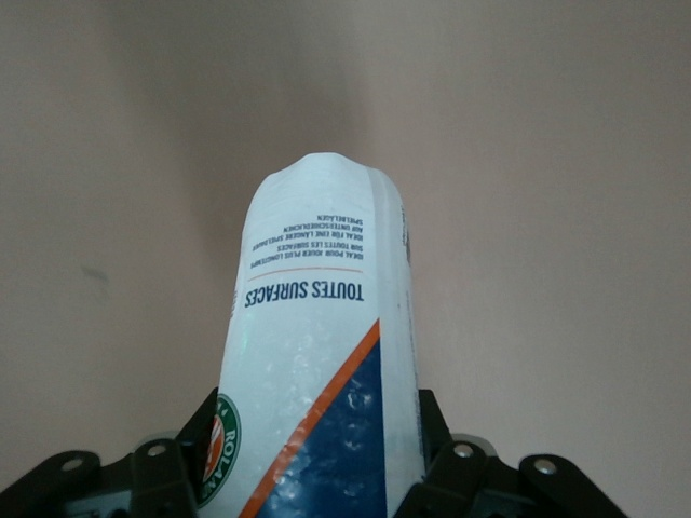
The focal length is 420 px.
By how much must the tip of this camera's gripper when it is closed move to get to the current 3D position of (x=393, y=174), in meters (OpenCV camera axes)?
(0.040, -0.122, 0.114)

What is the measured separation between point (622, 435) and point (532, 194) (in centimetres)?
21.6

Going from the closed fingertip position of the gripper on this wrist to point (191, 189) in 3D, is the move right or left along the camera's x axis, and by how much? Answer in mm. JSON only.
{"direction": "left", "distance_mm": 97}

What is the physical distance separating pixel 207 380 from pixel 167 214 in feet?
0.439

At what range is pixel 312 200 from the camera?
15.2 centimetres

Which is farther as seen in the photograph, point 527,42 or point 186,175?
point 186,175

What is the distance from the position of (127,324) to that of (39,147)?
13.6cm

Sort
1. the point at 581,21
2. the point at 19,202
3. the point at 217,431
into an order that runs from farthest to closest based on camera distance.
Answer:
the point at 19,202 → the point at 581,21 → the point at 217,431

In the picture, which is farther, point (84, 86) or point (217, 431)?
point (84, 86)

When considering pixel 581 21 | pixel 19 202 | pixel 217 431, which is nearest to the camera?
pixel 217 431

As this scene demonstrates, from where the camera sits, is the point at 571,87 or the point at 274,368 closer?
the point at 274,368

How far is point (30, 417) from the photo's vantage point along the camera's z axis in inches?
13.52

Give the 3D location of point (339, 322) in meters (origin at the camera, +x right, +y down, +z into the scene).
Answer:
(-0.003, 0.018, 0.128)

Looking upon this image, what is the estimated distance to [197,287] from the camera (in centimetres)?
30.6

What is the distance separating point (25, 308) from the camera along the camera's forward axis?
31.5cm

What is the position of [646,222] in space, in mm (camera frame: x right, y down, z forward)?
(202, -28, 281)

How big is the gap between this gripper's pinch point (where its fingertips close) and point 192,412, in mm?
220

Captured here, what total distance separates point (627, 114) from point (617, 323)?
14.5 centimetres

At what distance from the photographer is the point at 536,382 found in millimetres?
323

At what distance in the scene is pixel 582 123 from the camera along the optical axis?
0.265m

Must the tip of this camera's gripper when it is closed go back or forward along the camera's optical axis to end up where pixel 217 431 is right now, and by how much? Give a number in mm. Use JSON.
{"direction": "back", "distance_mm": 43}

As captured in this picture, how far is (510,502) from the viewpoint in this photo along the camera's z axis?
3.99 inches

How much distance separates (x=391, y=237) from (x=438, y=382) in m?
0.208

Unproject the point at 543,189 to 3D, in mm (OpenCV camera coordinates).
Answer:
(130, -50, 278)

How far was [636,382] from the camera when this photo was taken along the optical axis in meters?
0.318

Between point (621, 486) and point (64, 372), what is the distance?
0.467m

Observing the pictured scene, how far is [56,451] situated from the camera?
354 millimetres
